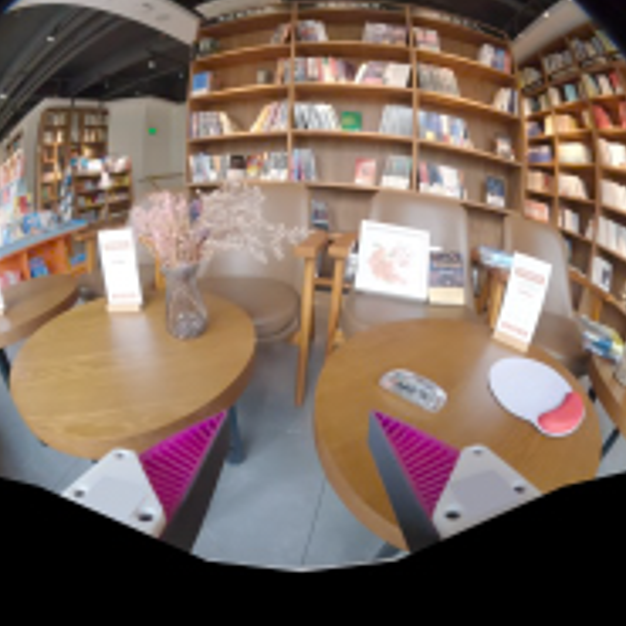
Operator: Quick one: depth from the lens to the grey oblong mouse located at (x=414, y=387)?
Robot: 0.47 metres
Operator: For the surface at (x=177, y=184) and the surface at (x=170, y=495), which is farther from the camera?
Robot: the surface at (x=177, y=184)
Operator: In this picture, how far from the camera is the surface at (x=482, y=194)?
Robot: 1.98 metres
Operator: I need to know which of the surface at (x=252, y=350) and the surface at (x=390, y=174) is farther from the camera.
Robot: the surface at (x=390, y=174)
